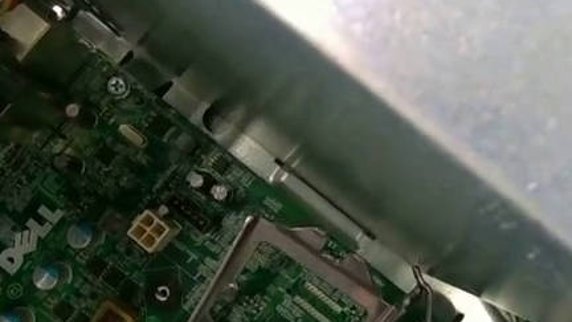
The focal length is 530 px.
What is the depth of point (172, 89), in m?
0.18
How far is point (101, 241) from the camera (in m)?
0.17
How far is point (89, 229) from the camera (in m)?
0.17
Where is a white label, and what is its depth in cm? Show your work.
Location: (12, 257)
Endpoints: (4, 268), (51, 211)
Size in the image = √((51 − 4)² + (268 − 211)²) = 74 px
Physical size ≈ 2.4 cm
Depth = focal length × physical size / size in the image = 530 × 2.4 / 74 = 17.2 cm
